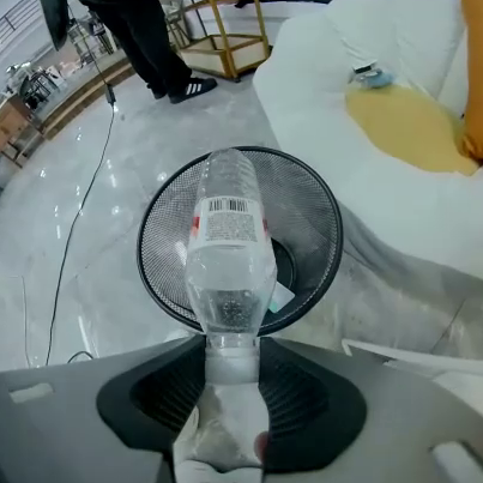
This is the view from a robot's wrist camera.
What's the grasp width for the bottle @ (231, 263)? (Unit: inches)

About 2.3 in across.

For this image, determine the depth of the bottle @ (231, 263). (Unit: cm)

Approximately 11.5 cm.

